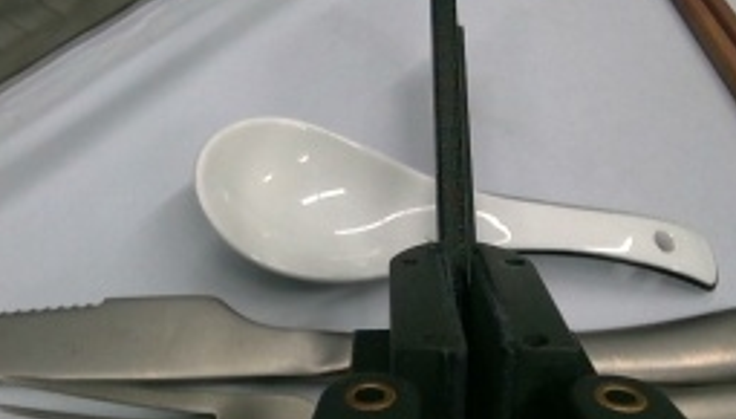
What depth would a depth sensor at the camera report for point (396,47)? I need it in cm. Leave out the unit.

20.8

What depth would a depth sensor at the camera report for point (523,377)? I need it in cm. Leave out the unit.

7.1

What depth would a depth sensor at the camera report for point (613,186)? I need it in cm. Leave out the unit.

18.1

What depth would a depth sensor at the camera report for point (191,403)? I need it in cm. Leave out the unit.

13.2

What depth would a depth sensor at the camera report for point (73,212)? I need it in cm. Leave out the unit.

16.2

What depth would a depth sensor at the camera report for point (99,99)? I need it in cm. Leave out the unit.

18.5

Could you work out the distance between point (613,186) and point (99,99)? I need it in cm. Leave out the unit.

15.0

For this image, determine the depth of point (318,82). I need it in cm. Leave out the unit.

19.6

